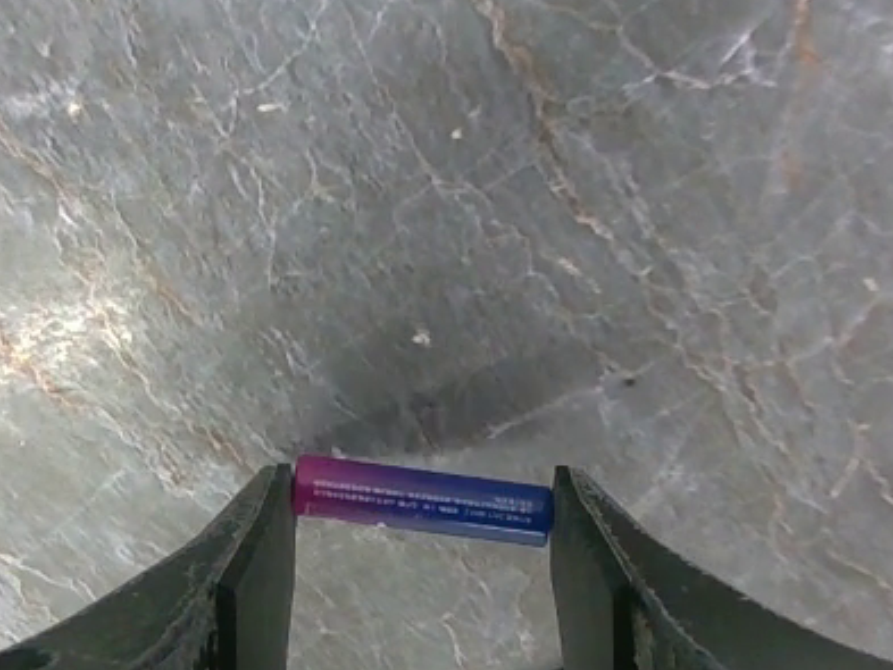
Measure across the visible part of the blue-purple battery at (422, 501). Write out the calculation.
Real size ≈ 1.0 cm
Endpoints: (418, 531), (427, 470)
Size in the image = √((427 − 418)² + (531 − 470)²) = 62 px
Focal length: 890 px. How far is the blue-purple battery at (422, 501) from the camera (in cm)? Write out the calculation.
Depth = focal length × real size / size in the image = 890 × 1.0 / 62 = 14.4 cm
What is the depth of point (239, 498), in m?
0.127
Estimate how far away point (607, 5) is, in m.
0.135
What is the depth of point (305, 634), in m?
0.170
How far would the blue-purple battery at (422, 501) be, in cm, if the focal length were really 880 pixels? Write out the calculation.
Depth = focal length × real size / size in the image = 880 × 1.0 / 62 = 14.2 cm
